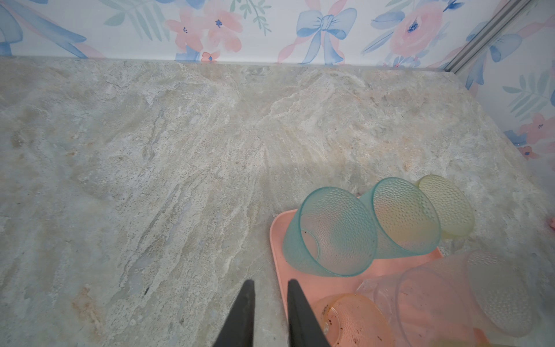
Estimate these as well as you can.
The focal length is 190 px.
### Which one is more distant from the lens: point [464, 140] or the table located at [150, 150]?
point [464, 140]

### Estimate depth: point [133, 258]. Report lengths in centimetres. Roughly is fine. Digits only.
24

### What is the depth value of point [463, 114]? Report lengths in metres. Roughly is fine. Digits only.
0.53

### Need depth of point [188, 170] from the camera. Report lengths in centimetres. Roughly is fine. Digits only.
31

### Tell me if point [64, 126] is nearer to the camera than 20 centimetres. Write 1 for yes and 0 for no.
0

